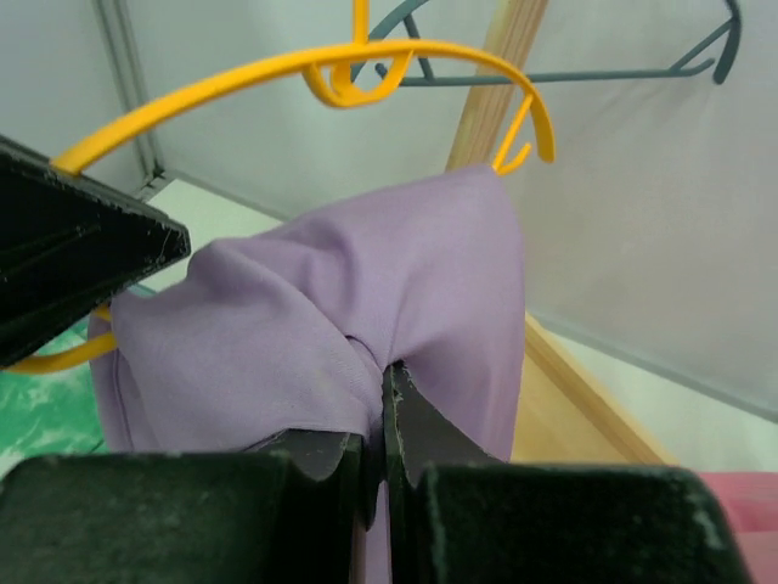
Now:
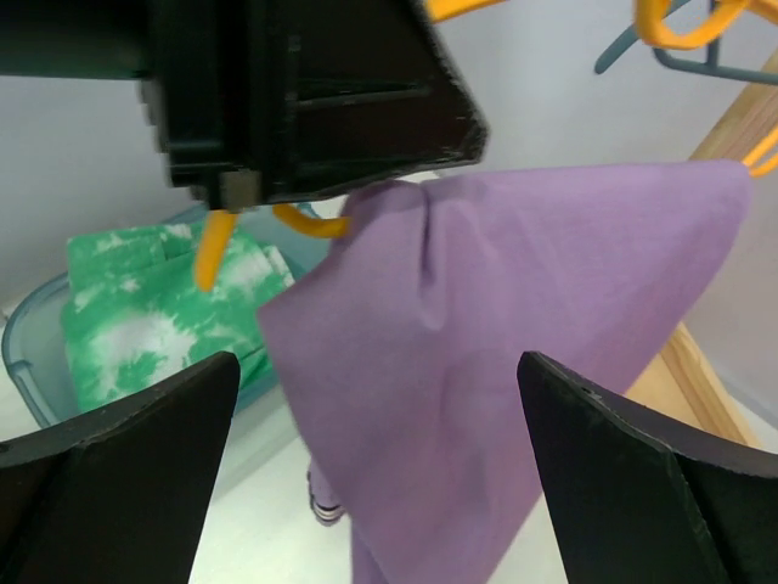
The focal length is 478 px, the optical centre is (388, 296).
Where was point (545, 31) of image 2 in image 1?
hidden
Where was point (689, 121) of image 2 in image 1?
[449, 115]
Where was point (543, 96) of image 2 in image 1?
[325, 116]
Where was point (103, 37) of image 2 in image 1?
moved
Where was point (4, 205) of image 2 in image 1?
out of view
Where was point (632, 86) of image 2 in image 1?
[396, 95]
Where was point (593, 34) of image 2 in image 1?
hidden
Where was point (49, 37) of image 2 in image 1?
moved
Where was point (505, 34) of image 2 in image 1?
hidden
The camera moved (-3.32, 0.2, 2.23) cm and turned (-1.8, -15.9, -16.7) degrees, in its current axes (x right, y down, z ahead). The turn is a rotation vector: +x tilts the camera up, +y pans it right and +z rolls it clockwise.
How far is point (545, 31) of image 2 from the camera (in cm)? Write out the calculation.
In image 1: hidden, so can't triangulate
Depth by eye ≈ 57.6 cm
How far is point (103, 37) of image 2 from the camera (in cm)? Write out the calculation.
In image 1: it moved, so can't triangulate
Depth by eye ≈ 8.6 cm
